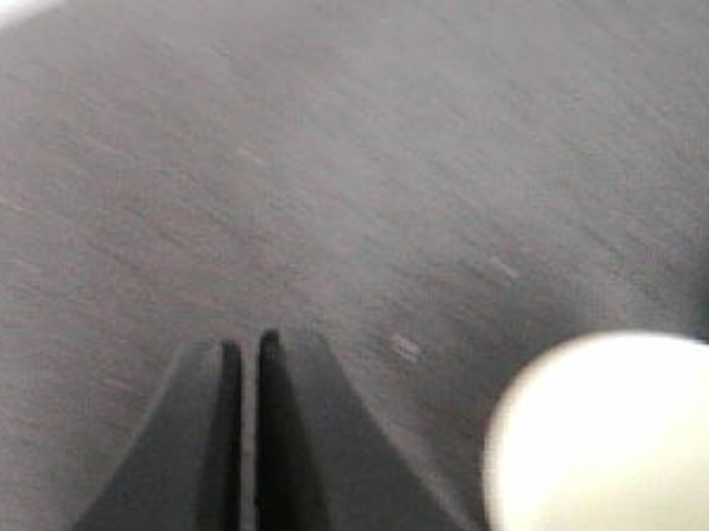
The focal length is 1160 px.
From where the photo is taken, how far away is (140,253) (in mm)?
503

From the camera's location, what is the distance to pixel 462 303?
0.477 meters

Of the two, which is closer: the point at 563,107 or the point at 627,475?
the point at 627,475

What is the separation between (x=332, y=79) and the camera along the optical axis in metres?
0.541

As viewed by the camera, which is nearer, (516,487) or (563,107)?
(516,487)

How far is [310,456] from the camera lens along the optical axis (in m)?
0.093

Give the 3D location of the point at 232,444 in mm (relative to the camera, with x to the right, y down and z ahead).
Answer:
(-10, 15, 99)

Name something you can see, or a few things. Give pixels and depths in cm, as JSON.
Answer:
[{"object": "cup", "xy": [677, 510], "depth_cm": 37.7}]

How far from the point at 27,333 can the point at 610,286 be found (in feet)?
0.778

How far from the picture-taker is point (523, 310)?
471 millimetres

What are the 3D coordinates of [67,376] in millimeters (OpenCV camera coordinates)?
(-116, 45, 473)

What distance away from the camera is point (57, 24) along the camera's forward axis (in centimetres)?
56.9

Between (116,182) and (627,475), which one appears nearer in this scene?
(627,475)

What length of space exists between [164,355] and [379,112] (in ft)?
0.485

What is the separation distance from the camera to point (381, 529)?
8.4 cm

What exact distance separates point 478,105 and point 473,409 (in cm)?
14.4

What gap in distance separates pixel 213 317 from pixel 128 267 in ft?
0.153

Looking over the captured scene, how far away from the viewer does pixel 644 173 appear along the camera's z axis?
49.7 cm
